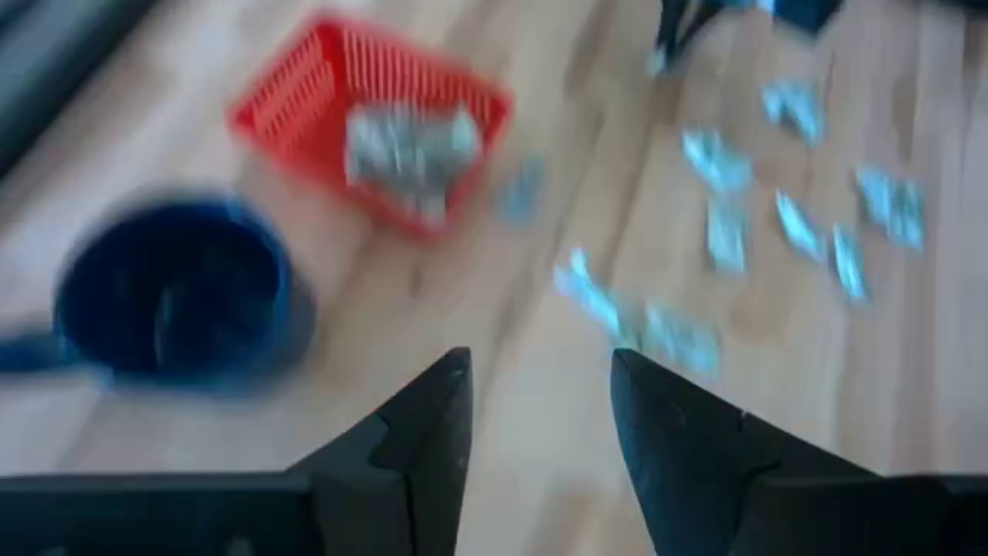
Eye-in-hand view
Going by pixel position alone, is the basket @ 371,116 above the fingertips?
Yes.
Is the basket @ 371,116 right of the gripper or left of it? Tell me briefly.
The basket @ 371,116? left.
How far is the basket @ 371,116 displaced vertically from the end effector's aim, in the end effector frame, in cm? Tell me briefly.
Roughly 4.6 cm up.
